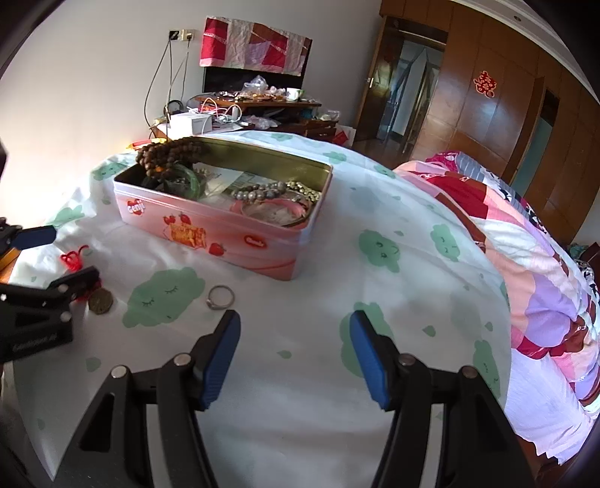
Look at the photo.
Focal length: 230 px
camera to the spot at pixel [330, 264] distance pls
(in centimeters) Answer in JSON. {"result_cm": 19.9}
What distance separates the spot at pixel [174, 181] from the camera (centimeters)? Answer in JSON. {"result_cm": 21.8}
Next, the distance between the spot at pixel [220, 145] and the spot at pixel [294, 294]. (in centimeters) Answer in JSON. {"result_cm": 22.6}
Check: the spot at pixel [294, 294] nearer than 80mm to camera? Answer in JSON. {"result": false}
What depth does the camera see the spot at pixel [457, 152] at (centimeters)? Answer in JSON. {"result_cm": 134.5}
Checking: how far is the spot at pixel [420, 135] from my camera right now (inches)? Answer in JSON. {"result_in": 91.9}
